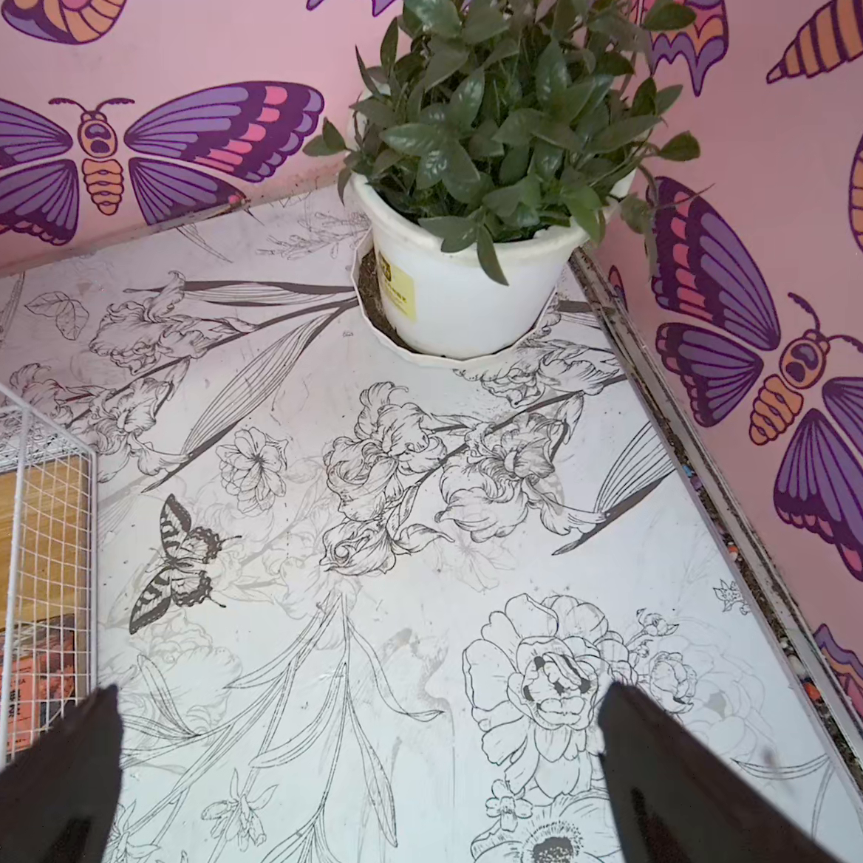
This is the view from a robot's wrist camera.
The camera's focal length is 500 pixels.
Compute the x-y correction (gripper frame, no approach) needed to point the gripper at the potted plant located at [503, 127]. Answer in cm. It's 6.0 centimetres to the right and 10.3 centimetres up in the gripper's frame.
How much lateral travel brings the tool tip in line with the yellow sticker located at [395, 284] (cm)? 2.1 centimetres to the right or so.
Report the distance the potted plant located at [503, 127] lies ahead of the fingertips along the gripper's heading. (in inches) Looks like 7.4 inches.
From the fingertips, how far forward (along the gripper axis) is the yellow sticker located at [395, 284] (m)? 0.287 metres.
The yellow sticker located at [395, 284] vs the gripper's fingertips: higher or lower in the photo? The yellow sticker located at [395, 284] is higher in the photo.
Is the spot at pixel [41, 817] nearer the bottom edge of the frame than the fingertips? Yes.
